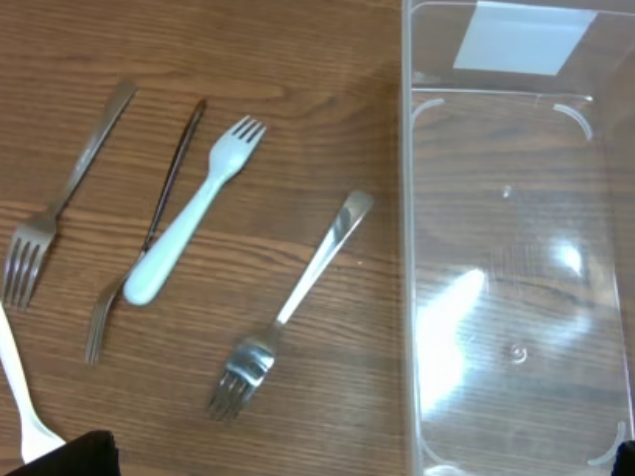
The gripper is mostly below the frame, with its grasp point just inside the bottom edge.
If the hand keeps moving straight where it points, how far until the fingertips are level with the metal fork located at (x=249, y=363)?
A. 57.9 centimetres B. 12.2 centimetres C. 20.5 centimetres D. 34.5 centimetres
C
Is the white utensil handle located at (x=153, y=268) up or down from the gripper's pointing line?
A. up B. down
B
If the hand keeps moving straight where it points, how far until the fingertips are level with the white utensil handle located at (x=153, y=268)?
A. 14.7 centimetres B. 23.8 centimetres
B
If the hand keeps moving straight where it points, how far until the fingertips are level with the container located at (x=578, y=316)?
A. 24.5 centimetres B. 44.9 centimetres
A
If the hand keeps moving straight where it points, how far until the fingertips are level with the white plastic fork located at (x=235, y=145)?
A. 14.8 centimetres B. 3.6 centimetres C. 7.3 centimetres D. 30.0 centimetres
D
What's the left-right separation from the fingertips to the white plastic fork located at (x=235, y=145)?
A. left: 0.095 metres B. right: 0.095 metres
A
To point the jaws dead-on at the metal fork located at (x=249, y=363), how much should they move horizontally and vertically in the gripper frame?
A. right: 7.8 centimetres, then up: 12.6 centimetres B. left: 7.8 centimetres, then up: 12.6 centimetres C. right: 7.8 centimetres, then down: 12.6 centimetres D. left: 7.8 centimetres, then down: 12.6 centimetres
D
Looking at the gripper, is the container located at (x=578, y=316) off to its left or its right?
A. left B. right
B
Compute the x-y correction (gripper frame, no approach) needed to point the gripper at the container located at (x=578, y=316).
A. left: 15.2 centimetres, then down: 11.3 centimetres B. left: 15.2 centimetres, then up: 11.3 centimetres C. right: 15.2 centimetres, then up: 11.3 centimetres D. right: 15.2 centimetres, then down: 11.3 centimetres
D
